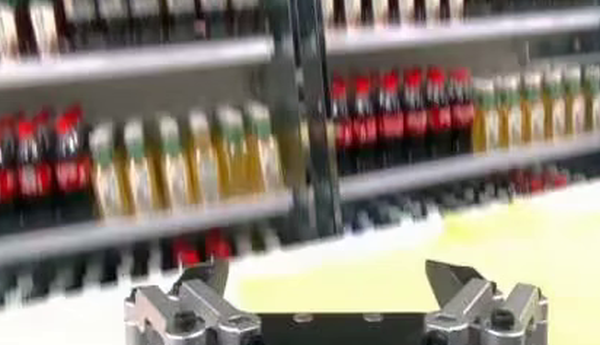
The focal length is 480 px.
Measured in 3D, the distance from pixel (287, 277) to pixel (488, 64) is 106.2 centimeters.
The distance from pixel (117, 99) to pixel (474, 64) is 90.0 centimeters.
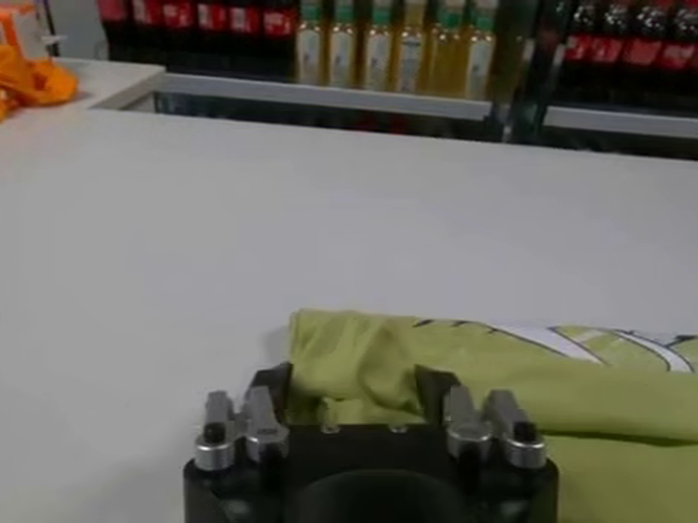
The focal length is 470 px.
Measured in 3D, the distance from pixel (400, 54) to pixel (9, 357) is 95.2 centimeters.
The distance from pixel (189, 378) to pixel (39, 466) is 7.0 centimeters.
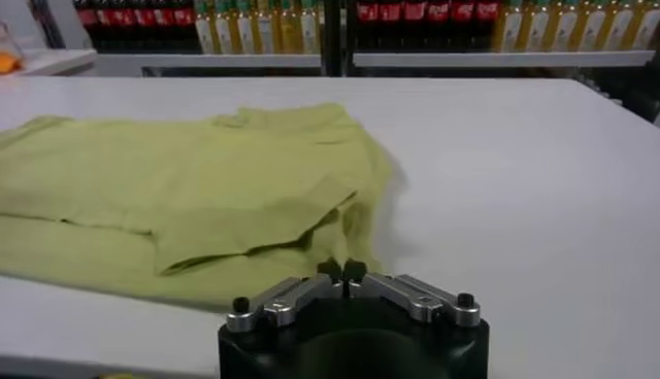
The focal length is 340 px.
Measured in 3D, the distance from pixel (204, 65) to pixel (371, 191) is 107.9 centimeters.
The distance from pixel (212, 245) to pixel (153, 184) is 13.5 centimeters.
